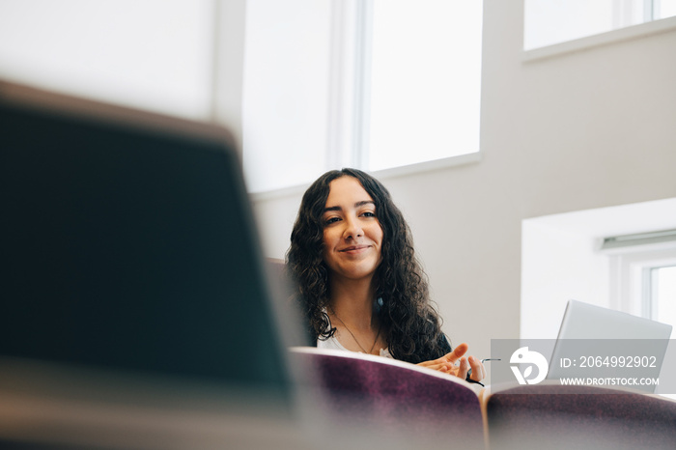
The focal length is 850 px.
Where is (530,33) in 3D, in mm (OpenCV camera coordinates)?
(883, -878, 3883)

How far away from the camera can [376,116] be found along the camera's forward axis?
4941 millimetres

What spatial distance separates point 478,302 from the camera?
3.86 metres

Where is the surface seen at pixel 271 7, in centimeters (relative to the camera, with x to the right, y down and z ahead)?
(-40, -132, 514)

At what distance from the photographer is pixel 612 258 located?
13.4ft

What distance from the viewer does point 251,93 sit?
511cm

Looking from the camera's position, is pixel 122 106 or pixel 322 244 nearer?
pixel 122 106

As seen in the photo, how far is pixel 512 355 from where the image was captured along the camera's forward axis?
11.9ft

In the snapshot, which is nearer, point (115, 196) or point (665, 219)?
point (115, 196)

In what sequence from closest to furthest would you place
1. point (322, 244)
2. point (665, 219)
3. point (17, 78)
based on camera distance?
point (17, 78) < point (322, 244) < point (665, 219)

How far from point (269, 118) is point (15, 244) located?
15.6 feet

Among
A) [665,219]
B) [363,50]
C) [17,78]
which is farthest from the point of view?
[363,50]

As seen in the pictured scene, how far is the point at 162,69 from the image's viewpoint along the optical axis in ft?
17.0

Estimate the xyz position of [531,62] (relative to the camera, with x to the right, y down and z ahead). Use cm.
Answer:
(87, -73, 382)

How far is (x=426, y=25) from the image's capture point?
187 inches

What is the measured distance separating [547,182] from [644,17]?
0.94 metres

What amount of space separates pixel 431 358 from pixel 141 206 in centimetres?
242

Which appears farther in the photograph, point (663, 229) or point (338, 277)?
point (663, 229)

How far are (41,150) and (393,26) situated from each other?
4770 mm

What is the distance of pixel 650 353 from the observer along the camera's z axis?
232 centimetres

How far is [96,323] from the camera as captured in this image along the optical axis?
36 centimetres

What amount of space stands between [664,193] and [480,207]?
0.85 metres

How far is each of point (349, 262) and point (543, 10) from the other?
6.22 feet
